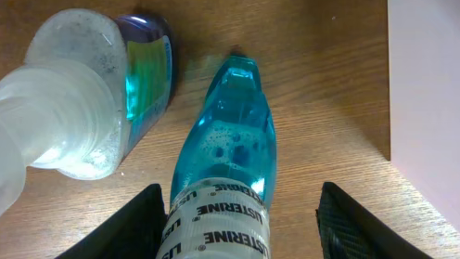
(1) To line the tool tip up with the bottle seen at (73,109), do you move up or down in the image?
Solution: Up
(2) How far to the side of the end effector does the bottle seen at (73,109) lie? No need to be exact.
Solution: 62 mm to the left
(3) How far forward along the tool axis does the bottle seen at (73,109) sit relative to the gripper's fingertips? No need to be exact.
Solution: 25 mm
